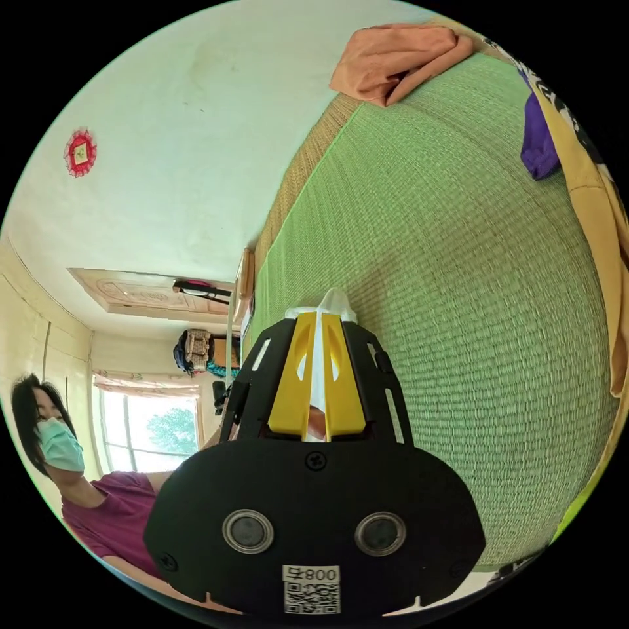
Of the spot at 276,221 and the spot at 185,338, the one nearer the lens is the spot at 276,221.
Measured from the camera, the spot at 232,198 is sixty-seven centimetres away.
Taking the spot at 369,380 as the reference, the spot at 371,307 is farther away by fourteen centimetres.
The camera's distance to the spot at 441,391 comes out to thirteen centimetres.
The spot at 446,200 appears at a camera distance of thirteen centimetres.
